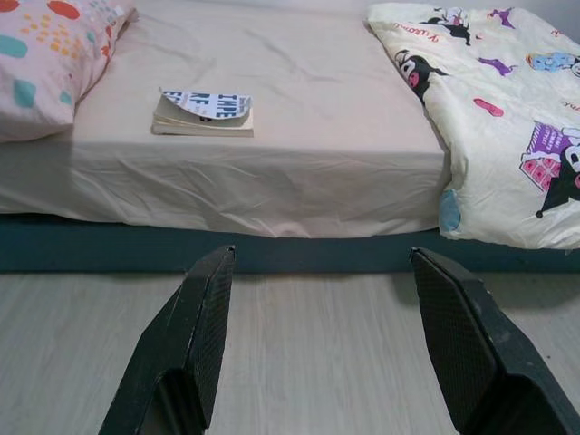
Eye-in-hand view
(1) Determine whether the surface at 149,350 is positioned farther from the camera than the surface at 219,55. Reply YES or NO.
Solution: NO
(2) How far away does the surface at 181,225 sit from the point where this was shot (cm)? Round it.
Solution: 85 centimeters
(3) What's the 3D distance the surface at 362,362 to the surface at 243,194 (cm)? Round it.
Solution: 48 centimeters
(4) depth of the surface at 362,362
(Unit: cm) Round it.
Solution: 86 centimeters
(5) what is distance of the surface at 243,194 to the camera
(Unit: cm) Round it.
Solution: 80 centimeters
(6) Find the distance between the surface at 448,215 and the camera. (Unit: cm) Round it.
Solution: 77 centimeters
(7) distance from camera to the surface at 265,129 (cm)? Round it.
Solution: 78 centimeters
(8) What distance is there between the surface at 181,225 and the surface at 265,129 (cm)? Round it.
Solution: 29 centimeters
